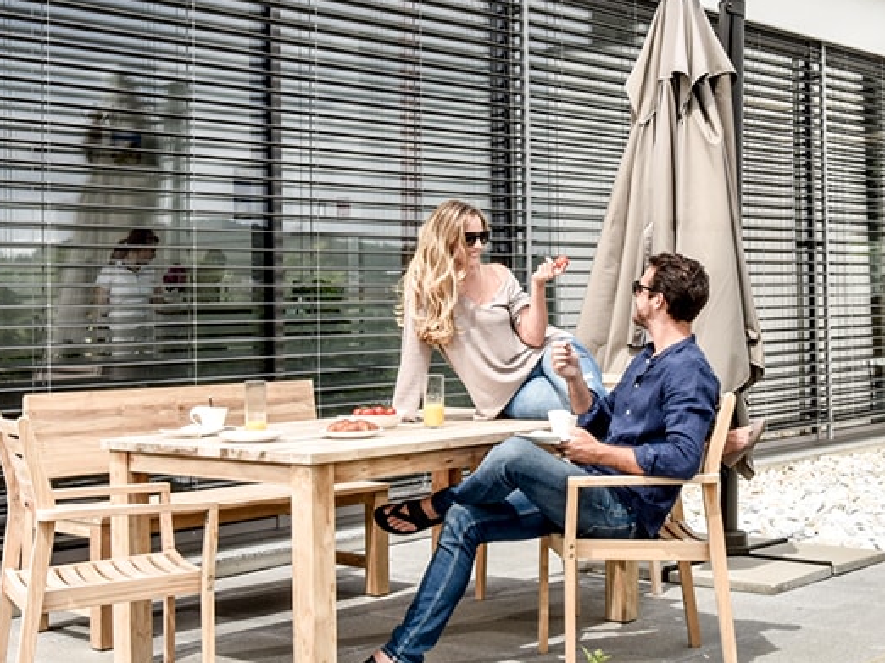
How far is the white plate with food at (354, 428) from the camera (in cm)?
469.5
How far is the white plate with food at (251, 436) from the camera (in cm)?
458.2
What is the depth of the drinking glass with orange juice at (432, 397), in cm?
480.1
